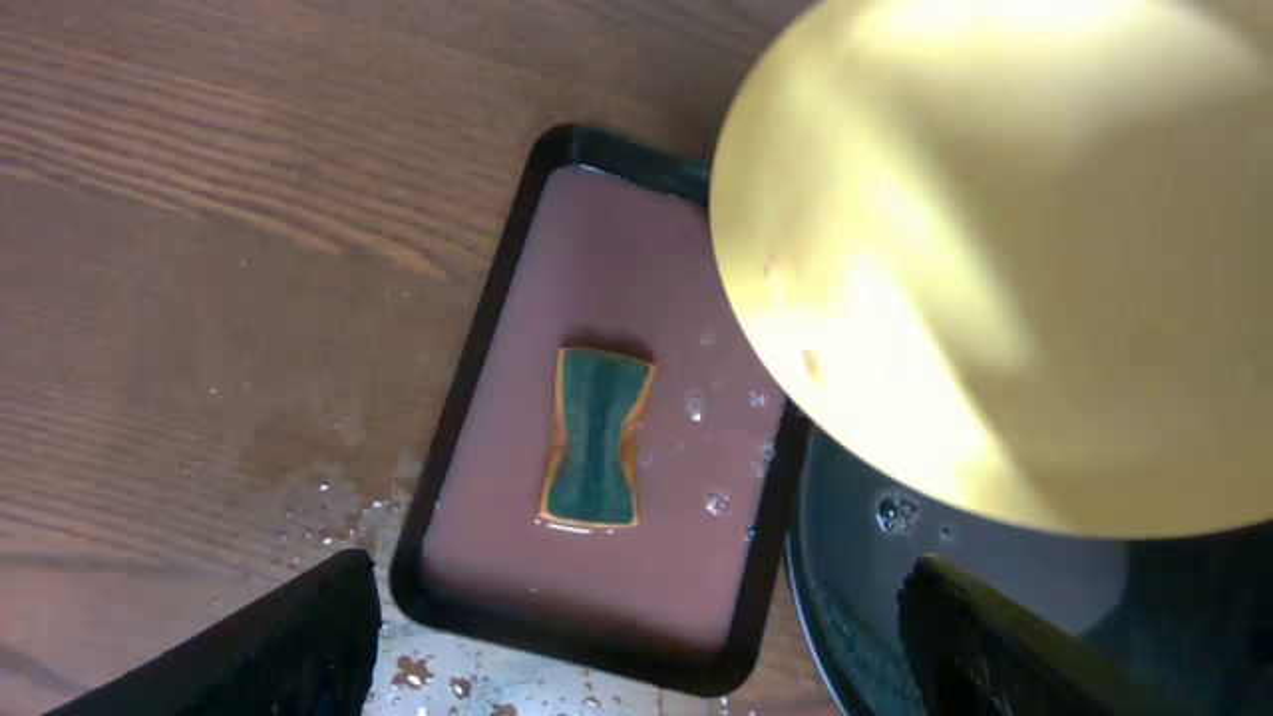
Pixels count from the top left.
In reality, the green-and-orange sponge is 4 cm wide.
Measured in 3D, the distance from the small brown tray @ (498,496) to the green-and-orange sponge @ (595,438) is 6 cm.
Based on the photo, the length of the green-and-orange sponge is estimated at 9 cm.
